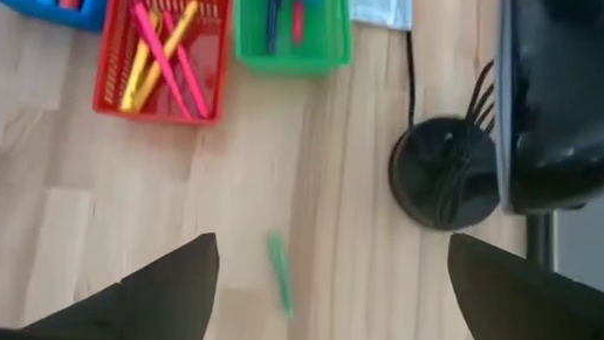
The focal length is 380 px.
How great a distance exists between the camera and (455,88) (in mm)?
461

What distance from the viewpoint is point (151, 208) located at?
0.383 m

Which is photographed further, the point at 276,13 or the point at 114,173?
the point at 276,13

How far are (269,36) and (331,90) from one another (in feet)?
0.301

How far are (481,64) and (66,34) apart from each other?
47.7 centimetres

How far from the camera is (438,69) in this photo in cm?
46.2

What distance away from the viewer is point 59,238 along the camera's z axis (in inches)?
14.36

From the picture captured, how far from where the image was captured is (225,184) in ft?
1.309

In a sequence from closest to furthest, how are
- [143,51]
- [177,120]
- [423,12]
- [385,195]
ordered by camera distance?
[177,120]
[143,51]
[385,195]
[423,12]

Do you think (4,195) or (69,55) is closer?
(4,195)

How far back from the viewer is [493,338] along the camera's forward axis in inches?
3.34

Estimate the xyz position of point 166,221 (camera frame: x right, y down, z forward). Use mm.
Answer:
(-138, 53, 383)

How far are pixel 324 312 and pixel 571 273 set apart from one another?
11.41 inches

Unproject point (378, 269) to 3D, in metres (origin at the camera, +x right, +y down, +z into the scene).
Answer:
(0.083, 0.108, 0.407)

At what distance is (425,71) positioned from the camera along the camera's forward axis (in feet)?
1.503

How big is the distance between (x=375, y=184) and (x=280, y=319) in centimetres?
17.8

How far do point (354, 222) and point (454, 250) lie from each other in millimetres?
311

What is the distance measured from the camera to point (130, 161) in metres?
0.389

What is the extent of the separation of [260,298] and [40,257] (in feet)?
0.715

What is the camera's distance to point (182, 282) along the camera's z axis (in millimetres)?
77

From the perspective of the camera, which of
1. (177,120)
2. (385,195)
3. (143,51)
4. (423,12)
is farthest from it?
(423,12)

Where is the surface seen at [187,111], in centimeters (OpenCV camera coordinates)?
(-11.6, -5.9, 38.8)
